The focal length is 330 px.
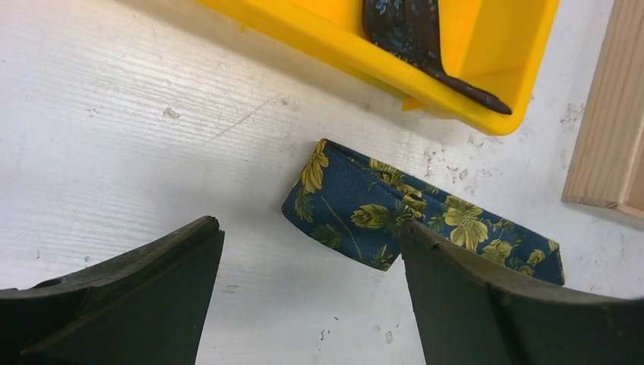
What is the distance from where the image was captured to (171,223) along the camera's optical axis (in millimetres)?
205

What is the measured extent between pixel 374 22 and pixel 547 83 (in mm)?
205

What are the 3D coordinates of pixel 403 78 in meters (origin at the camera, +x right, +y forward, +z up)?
(0.047, 0.183, 0.060)

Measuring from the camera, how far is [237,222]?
0.723ft

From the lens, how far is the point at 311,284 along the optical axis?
0.246 m

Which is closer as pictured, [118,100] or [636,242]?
[118,100]

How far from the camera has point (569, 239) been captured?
35.3 cm

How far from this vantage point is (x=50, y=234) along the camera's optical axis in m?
0.183

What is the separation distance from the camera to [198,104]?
0.204m

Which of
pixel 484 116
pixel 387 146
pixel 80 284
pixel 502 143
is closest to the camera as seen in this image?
pixel 80 284

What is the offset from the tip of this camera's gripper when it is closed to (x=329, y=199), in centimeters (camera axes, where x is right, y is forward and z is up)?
(1.1, 4.6, 0.9)

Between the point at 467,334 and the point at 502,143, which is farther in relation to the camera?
the point at 502,143

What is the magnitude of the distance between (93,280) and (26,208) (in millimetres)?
149

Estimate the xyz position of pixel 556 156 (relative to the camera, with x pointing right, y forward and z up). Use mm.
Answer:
(240, 330, 31)

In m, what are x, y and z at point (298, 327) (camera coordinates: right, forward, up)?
(-0.016, 0.246, -0.105)

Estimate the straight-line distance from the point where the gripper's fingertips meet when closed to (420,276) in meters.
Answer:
0.054

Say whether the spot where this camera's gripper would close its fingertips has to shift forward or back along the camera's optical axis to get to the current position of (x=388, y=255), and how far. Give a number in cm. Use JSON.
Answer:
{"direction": "forward", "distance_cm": 6.1}

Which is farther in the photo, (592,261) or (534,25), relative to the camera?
(592,261)

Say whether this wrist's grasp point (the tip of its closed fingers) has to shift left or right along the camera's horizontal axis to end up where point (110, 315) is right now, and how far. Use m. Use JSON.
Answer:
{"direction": "left", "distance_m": 0.042}

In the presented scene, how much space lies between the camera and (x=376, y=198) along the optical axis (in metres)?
0.195

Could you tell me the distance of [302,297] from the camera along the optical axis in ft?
0.801

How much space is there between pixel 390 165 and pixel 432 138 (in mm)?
46

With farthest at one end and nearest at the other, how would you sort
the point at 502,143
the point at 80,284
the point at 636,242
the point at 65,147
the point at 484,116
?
1. the point at 636,242
2. the point at 502,143
3. the point at 484,116
4. the point at 65,147
5. the point at 80,284

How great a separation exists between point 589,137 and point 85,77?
1.409ft

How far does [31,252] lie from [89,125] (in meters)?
0.078

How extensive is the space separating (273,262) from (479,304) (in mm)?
176

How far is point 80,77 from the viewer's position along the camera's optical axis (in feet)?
0.590
